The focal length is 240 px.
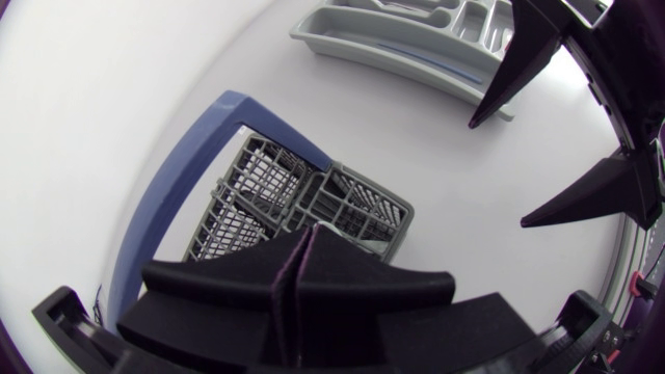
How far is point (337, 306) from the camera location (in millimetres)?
43

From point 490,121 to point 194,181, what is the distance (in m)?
0.313

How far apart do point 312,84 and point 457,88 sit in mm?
220

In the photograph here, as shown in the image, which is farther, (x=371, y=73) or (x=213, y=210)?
(x=371, y=73)

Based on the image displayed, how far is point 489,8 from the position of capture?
24.9 cm

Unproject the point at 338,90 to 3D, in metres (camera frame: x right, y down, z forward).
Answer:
(0.023, -0.117, 0.336)

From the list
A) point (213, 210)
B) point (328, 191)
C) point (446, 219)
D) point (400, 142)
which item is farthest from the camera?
point (400, 142)

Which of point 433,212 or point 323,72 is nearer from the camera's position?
point 433,212

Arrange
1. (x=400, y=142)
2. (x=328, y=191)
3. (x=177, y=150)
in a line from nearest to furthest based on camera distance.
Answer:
(x=177, y=150) < (x=328, y=191) < (x=400, y=142)

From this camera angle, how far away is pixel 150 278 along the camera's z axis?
3.9 centimetres

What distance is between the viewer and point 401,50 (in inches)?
12.62

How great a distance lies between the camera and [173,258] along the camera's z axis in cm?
34.0

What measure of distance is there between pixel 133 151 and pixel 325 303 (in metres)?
0.636

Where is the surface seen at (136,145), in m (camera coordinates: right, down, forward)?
(-0.469, -0.059, 0.456)

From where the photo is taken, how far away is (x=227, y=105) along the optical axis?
8.2 centimetres

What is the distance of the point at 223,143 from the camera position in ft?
0.267

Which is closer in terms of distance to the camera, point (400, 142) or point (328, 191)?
point (328, 191)

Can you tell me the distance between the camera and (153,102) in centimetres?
44.9

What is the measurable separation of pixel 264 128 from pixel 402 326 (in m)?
0.087

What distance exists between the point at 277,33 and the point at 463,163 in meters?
0.457

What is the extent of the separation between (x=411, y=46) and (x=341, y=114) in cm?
16.2

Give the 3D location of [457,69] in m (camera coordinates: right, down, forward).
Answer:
(0.192, -0.143, 0.274)

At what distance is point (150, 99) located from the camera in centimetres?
43.8
